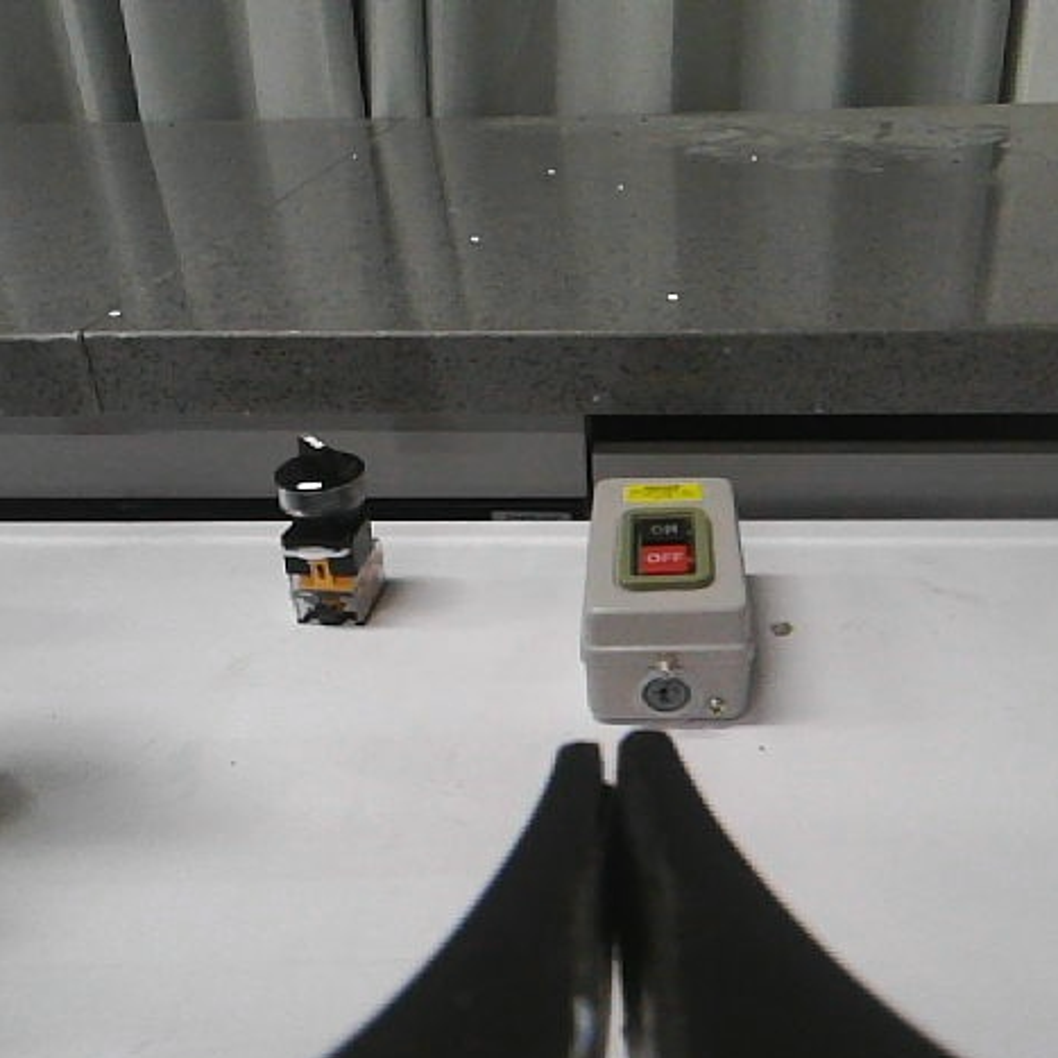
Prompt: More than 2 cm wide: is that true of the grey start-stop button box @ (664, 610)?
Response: yep

